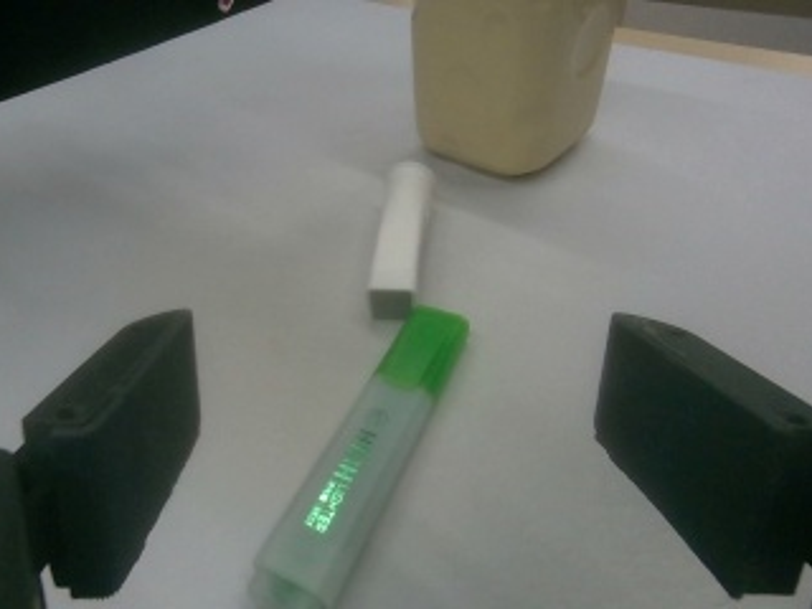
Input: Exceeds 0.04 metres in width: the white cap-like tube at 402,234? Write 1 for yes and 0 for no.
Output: 0
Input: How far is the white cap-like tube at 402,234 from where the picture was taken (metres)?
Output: 0.241 metres.
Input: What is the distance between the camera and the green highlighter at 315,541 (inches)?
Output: 6.0 inches.
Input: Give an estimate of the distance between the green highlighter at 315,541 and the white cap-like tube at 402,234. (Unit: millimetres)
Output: 135 millimetres.
